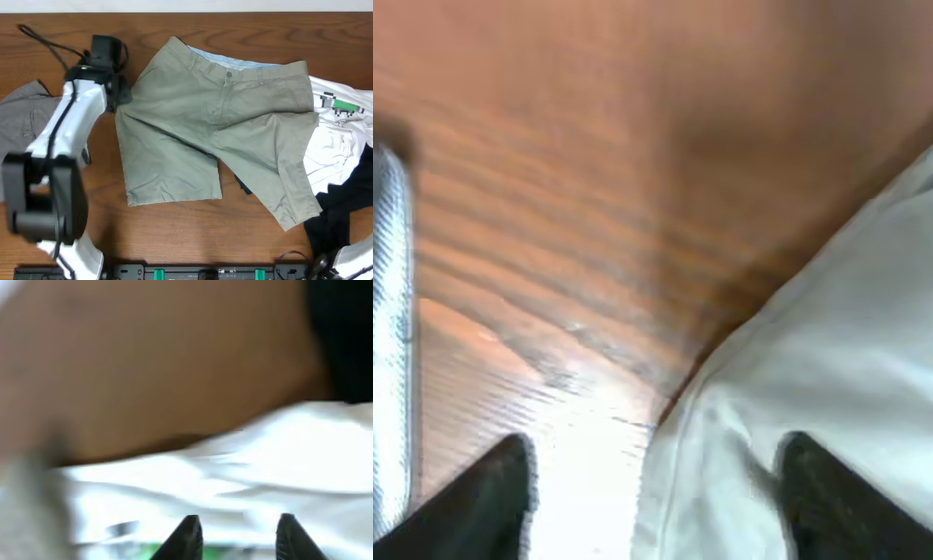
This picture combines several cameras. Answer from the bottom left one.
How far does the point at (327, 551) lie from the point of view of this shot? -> 186 millimeters
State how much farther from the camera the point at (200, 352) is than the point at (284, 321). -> 36 millimeters
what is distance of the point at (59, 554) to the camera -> 325 millimeters
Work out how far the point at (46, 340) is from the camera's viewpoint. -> 351 millimeters
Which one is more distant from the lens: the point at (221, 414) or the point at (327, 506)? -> the point at (221, 414)
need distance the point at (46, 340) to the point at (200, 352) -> 178 millimeters
